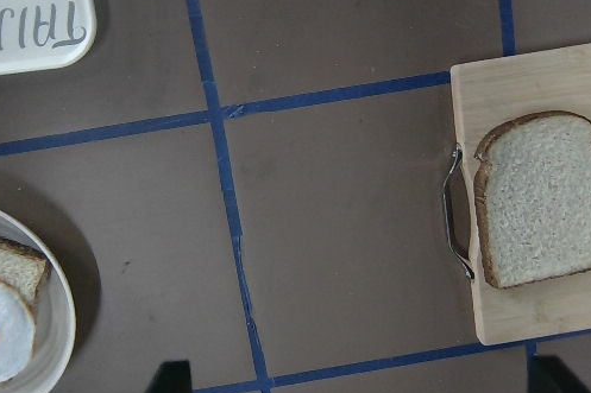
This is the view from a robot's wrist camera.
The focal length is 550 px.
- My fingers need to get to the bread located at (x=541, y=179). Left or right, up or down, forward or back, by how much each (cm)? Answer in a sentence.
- The bread located at (x=541, y=179) is 16.4 cm right, 2.6 cm up and 27.3 cm forward.
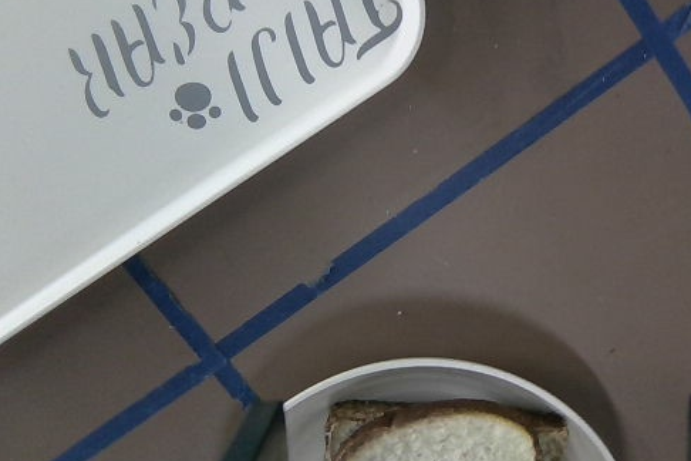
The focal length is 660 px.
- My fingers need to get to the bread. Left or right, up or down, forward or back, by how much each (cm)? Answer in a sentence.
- The bread is 0.0 cm left, 7.9 cm down and 12.4 cm forward.
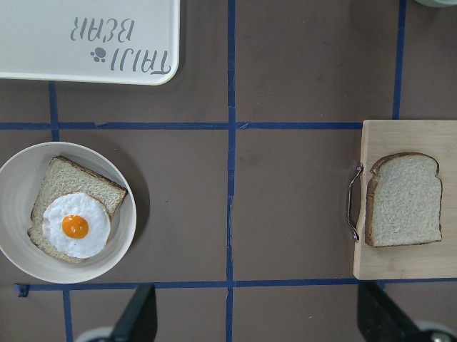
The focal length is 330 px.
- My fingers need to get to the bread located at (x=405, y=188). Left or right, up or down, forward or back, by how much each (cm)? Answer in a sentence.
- The bread located at (x=405, y=188) is 23.4 cm right, 0.5 cm up and 30.6 cm forward.
